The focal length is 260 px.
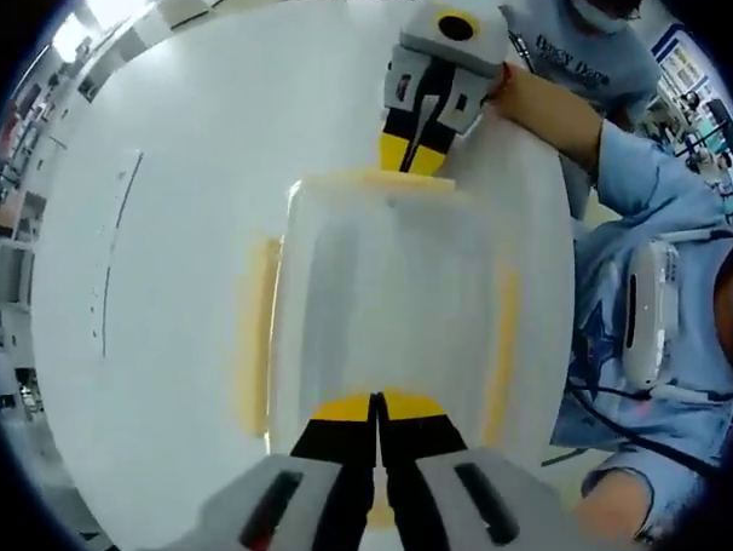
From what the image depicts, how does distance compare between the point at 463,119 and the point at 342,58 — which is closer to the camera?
the point at 463,119

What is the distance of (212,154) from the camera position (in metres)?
0.228

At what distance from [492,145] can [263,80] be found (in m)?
0.300

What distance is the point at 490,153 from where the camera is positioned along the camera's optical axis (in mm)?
228

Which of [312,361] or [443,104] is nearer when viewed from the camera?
[443,104]

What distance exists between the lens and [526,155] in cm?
22.9

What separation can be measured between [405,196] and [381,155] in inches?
2.51

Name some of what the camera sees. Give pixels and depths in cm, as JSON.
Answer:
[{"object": "lid", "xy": [384, 262], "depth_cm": 21.2}, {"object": "yellow latch", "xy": [258, 334], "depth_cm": 20.3}, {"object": "white counter", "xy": [172, 225], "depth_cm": 21.7}, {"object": "storage box", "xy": [384, 297], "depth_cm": 20.8}]

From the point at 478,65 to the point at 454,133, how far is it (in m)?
0.062

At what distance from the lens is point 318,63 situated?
0.811 feet

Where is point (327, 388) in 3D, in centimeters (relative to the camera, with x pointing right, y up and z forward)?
(-3.3, -9.4, 19.8)

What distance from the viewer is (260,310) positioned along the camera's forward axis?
20.6 centimetres

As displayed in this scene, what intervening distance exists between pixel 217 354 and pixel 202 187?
0.173m

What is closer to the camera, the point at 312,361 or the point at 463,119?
the point at 463,119

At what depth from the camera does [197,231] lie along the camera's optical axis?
0.216 m

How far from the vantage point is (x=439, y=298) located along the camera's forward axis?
0.208m

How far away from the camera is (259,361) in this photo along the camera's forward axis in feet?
0.656

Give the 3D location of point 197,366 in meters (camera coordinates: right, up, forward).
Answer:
(-0.165, -0.089, 0.198)
